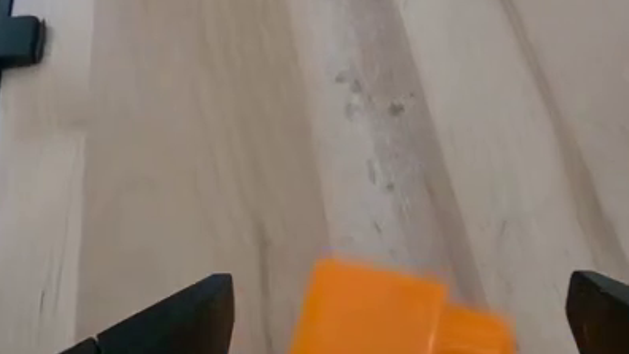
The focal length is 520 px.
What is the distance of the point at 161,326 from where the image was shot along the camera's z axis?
0.079m

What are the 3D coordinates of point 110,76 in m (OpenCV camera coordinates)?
(-0.090, -0.044, 0.236)

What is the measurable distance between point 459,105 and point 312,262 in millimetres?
83

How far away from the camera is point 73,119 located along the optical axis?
0.228m

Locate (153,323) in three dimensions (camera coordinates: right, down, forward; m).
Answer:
(-0.025, 0.023, 0.079)

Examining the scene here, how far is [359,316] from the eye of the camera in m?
0.134

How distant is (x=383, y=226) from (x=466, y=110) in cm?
5.7

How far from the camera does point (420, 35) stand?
0.215 metres

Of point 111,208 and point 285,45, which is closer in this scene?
point 111,208

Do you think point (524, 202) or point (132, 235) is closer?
point (524, 202)

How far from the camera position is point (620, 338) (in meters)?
0.082

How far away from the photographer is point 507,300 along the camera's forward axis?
15.9cm

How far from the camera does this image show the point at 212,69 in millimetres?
227

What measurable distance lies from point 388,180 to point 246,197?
5.3 centimetres

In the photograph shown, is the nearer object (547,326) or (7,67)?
(547,326)

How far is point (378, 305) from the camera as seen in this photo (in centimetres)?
13.5

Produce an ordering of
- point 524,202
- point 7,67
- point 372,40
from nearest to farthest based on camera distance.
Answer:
point 524,202, point 372,40, point 7,67

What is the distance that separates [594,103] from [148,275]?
0.176 meters

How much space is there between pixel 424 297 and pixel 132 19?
195 mm

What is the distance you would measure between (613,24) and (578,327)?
154 mm

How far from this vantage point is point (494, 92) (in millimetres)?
195

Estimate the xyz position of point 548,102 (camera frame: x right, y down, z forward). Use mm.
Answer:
(89, -28, 189)

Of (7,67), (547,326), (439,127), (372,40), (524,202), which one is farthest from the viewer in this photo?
(7,67)
